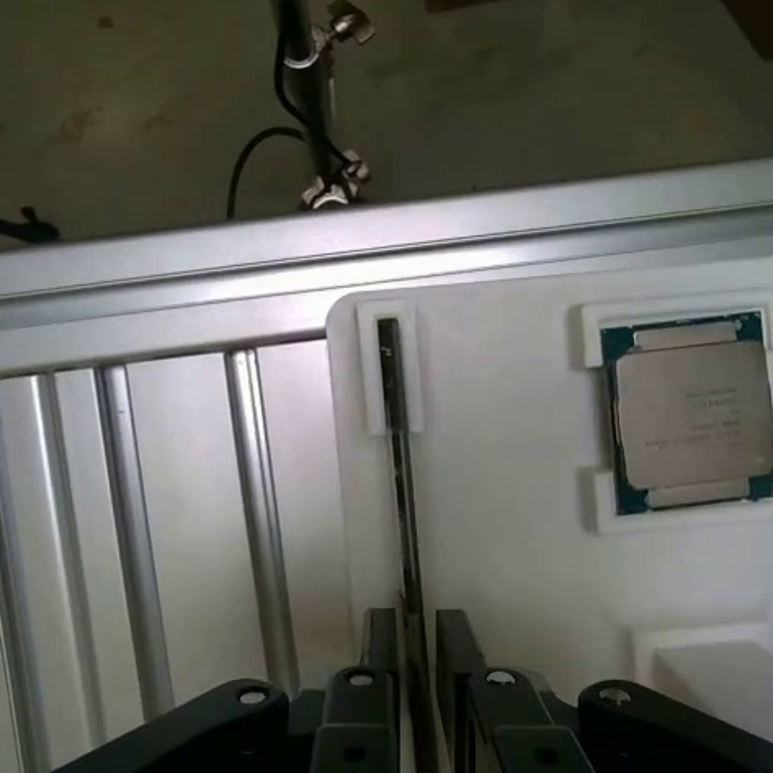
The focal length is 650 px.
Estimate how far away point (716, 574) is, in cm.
18.8
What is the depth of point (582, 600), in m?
0.188
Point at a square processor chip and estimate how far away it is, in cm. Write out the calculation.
Position in the image: (688, 384)
Edge pixels: (680, 320), (699, 504)
Apparent size = √((699 - 680)² + (504 - 320)²) = 185 px
Real size ≈ 5.1 cm
Distance = focal length × real size / apparent size = 650 × 5.1 / 185 = 17.9 cm
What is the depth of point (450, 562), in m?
0.188
